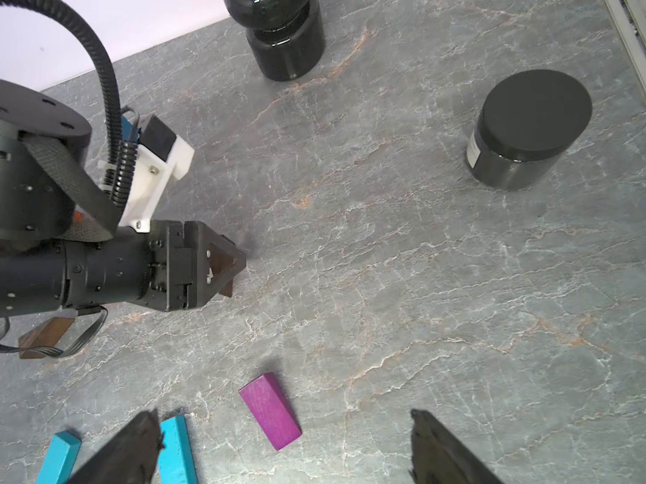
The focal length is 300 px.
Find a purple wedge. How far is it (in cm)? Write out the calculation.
Pixel: (270, 411)
Endpoints: (256, 420), (288, 400)
Apparent span = sqrt((288 - 256)^2 + (420 - 400)^2) = 38 px
True span ≈ 3.4 cm
Depth = focal length * true span / apparent span = 300 * 3.4 / 38 = 26.8 cm
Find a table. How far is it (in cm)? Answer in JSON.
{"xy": [452, 325], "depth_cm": 26.5}
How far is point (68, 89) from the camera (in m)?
0.534
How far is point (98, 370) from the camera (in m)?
0.365
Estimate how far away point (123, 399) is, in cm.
34.4
